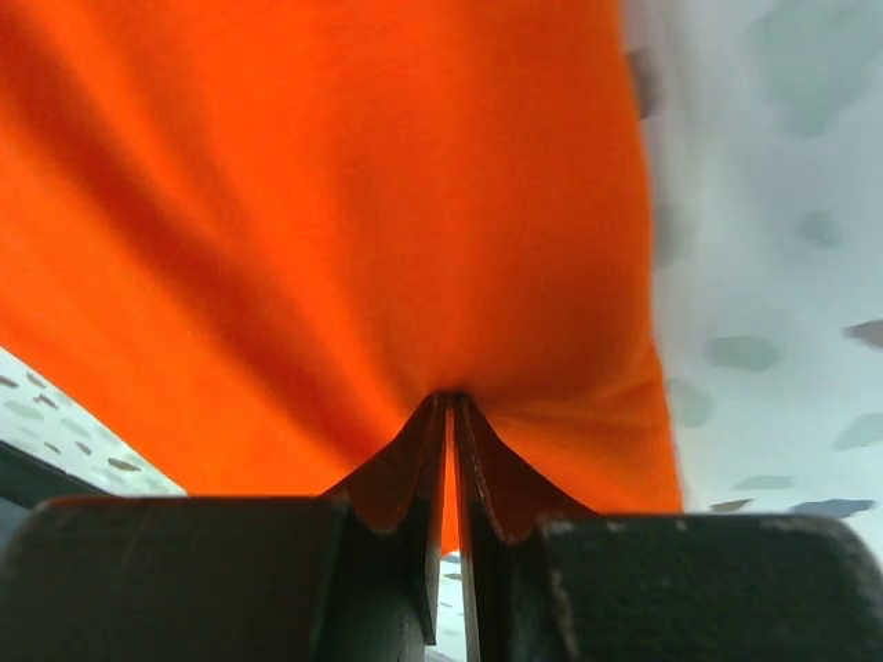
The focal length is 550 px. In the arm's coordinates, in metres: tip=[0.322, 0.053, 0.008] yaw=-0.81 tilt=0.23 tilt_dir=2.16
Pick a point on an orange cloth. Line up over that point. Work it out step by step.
Orange cloth: at (290, 219)
Going straight down, the gripper lands at: (450, 396)
Gap right in the image ≈ -0.038 m
Gap up in the image ≈ 0.050 m
Image right, in the arm's axes = (cos(yaw), sin(yaw)) = (cos(-0.81), sin(-0.81)) = (0.689, -0.724)
Image up, in the arm's axes = (-sin(yaw), cos(yaw)) = (0.724, 0.689)
Move = gap right · image right + gap up · image up = -0.038 · (0.689, -0.724) + 0.050 · (0.724, 0.689) = (0.010, 0.062) m
Target = tip + move = (0.322, 0.053) + (0.010, 0.062) = (0.332, 0.115) m
Distance to move = √(0.010² + 0.062²) = 0.063 m
Already lined up (within 0.02 m)? 0.063 ≥ 0.02, so no
